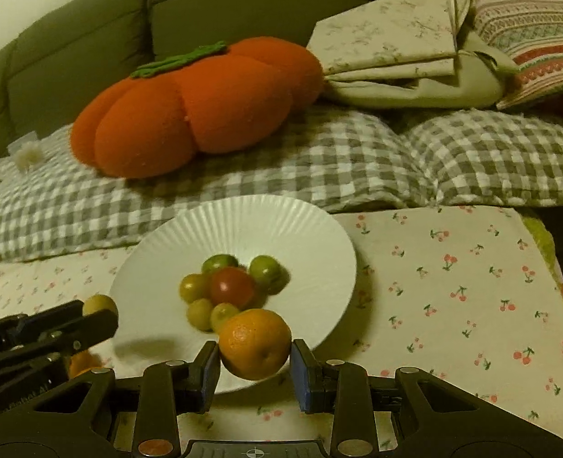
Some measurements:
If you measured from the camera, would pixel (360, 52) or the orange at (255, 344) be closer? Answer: orange at (255, 344)
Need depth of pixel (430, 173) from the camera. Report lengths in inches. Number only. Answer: 15.0
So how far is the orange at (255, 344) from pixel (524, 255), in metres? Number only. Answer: 0.267
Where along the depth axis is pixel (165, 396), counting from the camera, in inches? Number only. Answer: 2.8
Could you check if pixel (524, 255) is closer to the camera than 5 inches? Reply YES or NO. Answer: NO.
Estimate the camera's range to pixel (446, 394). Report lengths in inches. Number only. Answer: 2.8
